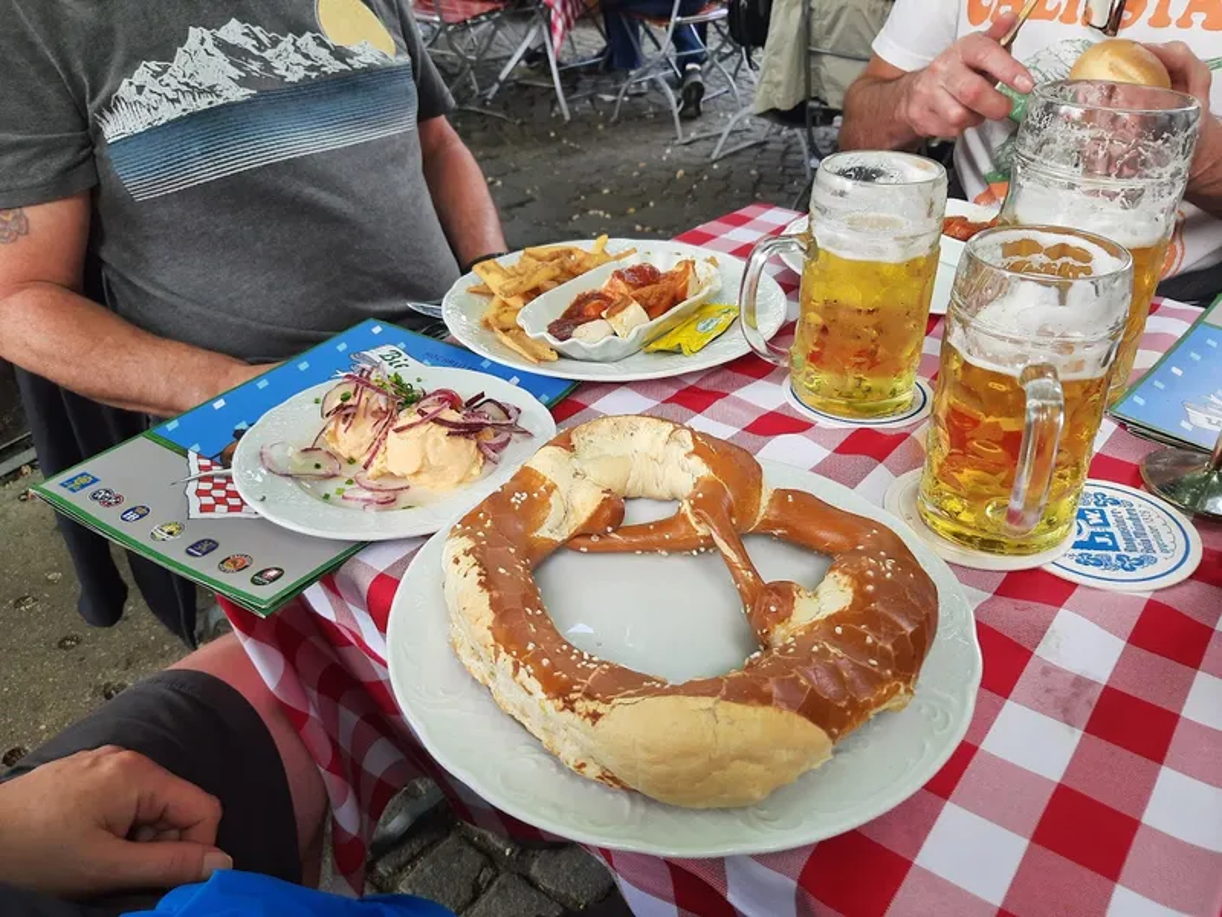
Estimate the camera's range to the plate of french fries near column 561, row 266. [cm]
98.0
Estimate the camera's range to the beer mug near column 1021, row 385. [cm]
60.7
Estimate the camera's range to the white ceramic plate near column 675, row 645. [cm]
58.5
Estimate the camera's range to the menu card near column 213, row 505. [cm]
71.9
